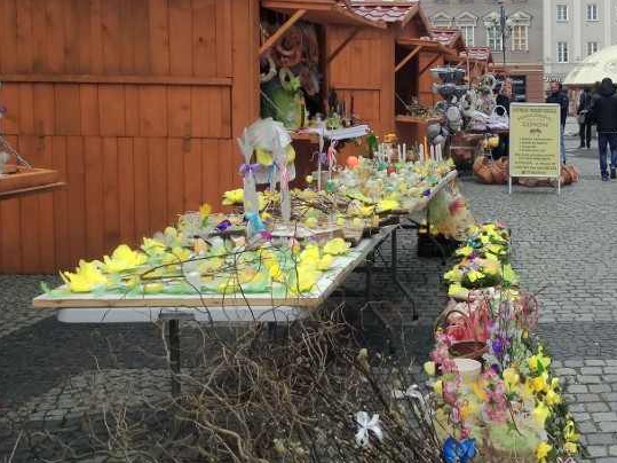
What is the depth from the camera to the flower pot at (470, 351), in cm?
544.5
